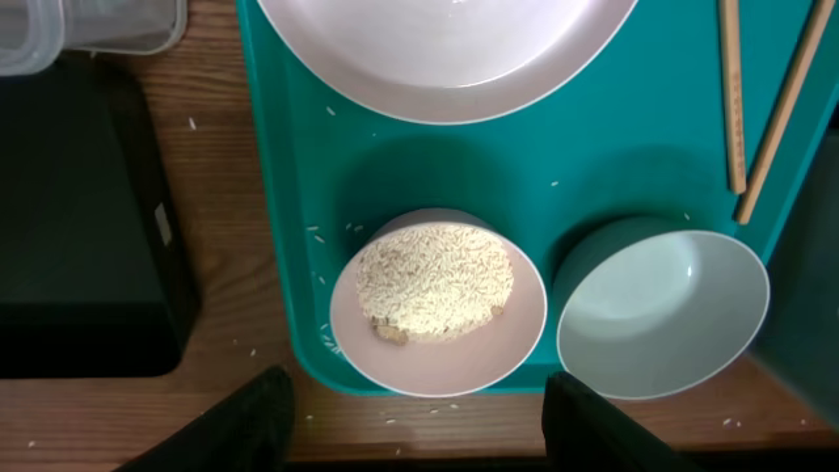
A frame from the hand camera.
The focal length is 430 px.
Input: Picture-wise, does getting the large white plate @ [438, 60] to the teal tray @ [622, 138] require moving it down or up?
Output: down
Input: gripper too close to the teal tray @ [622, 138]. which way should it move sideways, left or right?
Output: left
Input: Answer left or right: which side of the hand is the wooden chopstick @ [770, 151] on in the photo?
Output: right
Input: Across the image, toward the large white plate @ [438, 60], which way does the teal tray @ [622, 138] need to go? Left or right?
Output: left
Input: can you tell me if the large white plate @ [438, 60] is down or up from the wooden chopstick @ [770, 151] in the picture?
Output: up
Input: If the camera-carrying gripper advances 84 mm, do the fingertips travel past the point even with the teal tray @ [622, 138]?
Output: no
